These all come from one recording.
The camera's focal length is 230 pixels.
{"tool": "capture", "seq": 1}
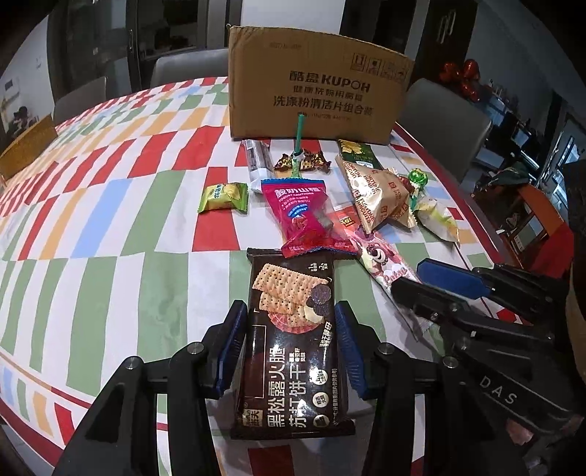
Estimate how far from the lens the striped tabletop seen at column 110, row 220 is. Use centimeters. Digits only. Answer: 16.6
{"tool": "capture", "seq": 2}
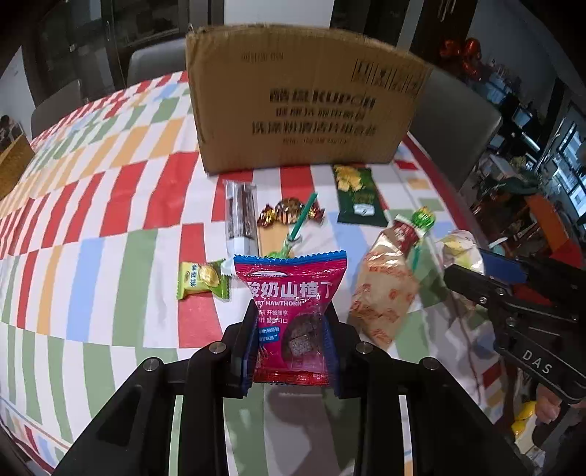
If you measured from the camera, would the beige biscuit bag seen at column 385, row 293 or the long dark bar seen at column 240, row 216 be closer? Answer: beige biscuit bag
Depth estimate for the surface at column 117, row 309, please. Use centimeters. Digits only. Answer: 14.6
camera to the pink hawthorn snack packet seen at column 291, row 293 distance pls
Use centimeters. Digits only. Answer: 10.1
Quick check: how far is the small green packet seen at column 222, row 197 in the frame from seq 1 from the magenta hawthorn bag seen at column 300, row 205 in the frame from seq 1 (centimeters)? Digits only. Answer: 6.7
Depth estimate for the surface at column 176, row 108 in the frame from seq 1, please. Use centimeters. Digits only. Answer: 34.1
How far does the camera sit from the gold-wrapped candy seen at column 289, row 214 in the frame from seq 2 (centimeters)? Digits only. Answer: 19.2
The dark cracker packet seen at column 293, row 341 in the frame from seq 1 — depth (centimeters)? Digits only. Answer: 10.8
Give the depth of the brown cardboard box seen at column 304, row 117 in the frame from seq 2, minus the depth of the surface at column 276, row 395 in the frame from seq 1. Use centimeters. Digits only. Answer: 9.4
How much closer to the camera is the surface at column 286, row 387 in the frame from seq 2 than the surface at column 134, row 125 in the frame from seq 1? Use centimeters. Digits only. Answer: 16.0
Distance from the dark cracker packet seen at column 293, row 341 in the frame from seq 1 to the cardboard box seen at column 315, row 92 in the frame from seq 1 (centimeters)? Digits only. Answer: 25.9
